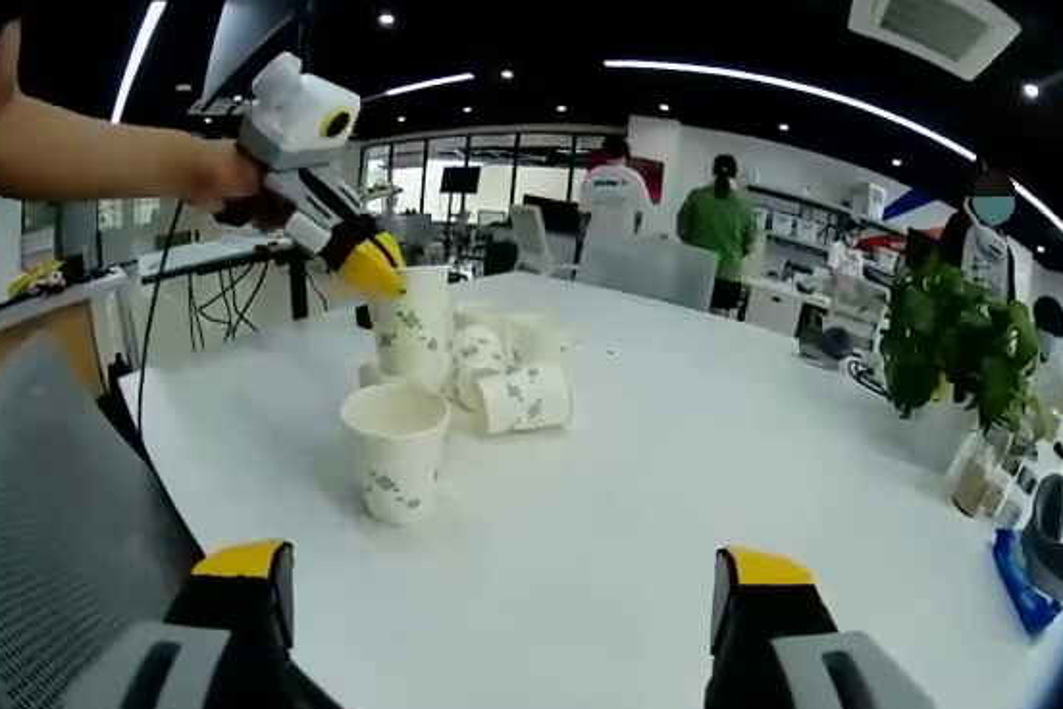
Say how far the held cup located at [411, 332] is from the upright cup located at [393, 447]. 0.103 m
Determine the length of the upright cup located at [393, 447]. 0.097 m
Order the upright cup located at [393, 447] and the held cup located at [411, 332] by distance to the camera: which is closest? The upright cup
